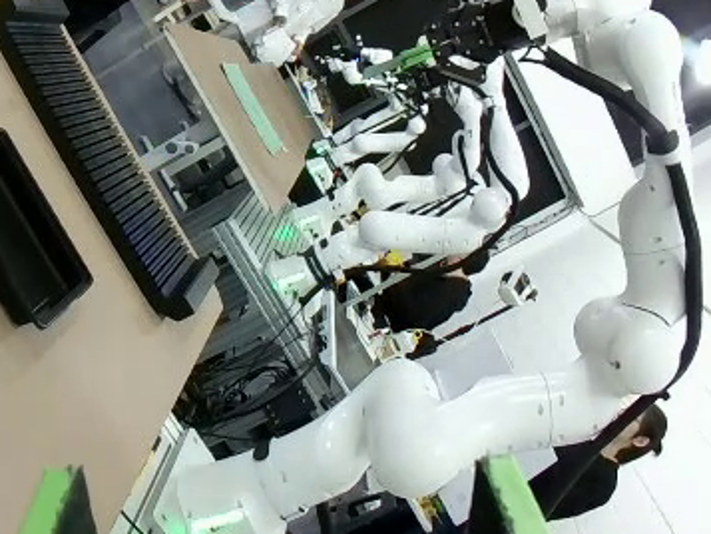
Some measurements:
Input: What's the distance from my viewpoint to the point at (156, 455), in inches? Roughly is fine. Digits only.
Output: 39
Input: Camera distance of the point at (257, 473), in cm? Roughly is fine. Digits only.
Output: 97
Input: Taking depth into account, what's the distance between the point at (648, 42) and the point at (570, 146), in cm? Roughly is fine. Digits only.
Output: 420
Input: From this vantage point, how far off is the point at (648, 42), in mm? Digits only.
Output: 850
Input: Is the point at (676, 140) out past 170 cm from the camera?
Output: no
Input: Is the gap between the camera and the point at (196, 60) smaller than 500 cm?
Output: yes
